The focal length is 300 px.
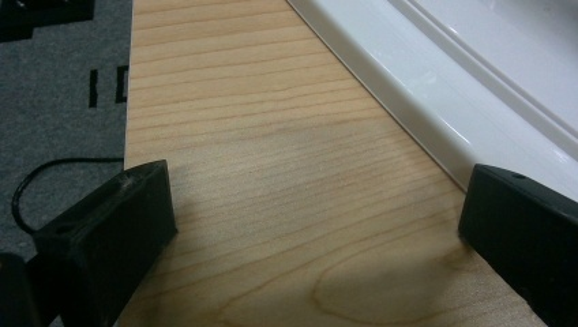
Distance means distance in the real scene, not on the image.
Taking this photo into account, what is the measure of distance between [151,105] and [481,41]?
0.148 meters

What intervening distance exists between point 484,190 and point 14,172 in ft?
3.646

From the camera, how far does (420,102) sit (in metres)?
0.109

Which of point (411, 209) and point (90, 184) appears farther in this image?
point (90, 184)

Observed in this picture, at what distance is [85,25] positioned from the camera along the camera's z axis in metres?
1.055

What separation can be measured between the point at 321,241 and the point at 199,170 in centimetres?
5.0

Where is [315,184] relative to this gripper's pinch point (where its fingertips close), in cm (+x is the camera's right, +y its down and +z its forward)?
(0.0, 0.0, -0.8)

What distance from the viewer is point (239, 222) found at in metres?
0.100

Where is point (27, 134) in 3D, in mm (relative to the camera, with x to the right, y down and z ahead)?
(-777, -88, 873)

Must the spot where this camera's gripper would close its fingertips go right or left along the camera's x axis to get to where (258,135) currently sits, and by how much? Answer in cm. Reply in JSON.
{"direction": "left", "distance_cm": 2.1}

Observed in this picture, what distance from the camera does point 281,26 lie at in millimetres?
138

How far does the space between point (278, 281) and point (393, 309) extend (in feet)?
0.117

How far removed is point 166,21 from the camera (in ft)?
0.454

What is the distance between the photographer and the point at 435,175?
0.108 metres

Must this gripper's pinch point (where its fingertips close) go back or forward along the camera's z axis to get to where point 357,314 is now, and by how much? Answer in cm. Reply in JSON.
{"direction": "back", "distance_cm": 2.5}

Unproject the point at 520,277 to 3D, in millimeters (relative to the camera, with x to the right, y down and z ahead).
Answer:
(53, 26, 67)

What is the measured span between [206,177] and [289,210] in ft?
0.105

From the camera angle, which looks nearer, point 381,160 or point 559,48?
point 381,160

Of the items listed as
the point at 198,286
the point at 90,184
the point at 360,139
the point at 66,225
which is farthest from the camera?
the point at 90,184

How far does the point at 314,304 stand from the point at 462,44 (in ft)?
0.416

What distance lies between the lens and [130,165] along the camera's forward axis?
107 millimetres

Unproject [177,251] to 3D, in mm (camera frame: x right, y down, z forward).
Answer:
(-36, 28, 96)

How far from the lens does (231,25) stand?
13.8 centimetres

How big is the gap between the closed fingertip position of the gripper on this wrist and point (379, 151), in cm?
2.7

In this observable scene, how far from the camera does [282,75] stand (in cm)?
12.6

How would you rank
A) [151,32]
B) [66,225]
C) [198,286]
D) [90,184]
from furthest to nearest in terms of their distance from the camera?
[90,184], [151,32], [198,286], [66,225]

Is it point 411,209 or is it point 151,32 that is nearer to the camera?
point 411,209
